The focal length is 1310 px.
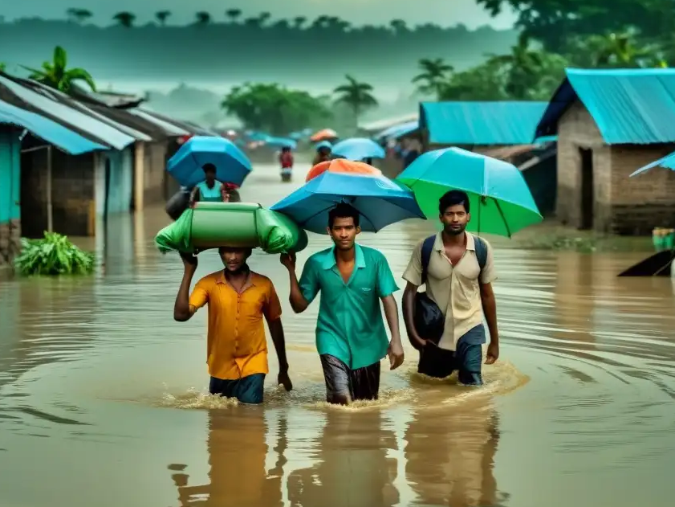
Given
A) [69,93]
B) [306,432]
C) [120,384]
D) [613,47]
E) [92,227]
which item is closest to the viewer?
[306,432]

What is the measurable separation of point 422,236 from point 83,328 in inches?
569

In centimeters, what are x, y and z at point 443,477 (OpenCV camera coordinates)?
(60, 126, 743)

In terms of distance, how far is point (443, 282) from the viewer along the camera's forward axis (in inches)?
379

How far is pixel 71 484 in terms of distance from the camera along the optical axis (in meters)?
7.15

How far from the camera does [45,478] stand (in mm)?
7296

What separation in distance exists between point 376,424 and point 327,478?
145cm

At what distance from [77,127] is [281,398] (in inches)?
670

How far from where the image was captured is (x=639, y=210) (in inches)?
993

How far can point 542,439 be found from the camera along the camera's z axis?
839 centimetres

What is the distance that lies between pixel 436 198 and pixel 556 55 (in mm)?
63910

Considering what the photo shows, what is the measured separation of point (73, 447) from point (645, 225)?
18.9m

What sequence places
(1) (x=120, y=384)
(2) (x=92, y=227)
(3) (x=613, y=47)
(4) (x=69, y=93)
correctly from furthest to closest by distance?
(3) (x=613, y=47) → (4) (x=69, y=93) → (2) (x=92, y=227) → (1) (x=120, y=384)

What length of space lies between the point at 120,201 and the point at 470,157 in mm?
24321

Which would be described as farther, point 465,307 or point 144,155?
point 144,155

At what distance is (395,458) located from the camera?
7866 millimetres

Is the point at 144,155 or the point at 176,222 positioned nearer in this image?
the point at 176,222

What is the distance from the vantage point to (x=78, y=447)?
8062mm

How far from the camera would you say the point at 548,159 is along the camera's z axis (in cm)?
3270

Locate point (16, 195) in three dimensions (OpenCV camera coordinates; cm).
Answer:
(-505, -91, 2057)

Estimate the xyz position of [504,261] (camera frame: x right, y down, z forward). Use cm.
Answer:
(266, 13, 2098)

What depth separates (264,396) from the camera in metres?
9.66

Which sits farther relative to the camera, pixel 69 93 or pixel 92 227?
pixel 69 93
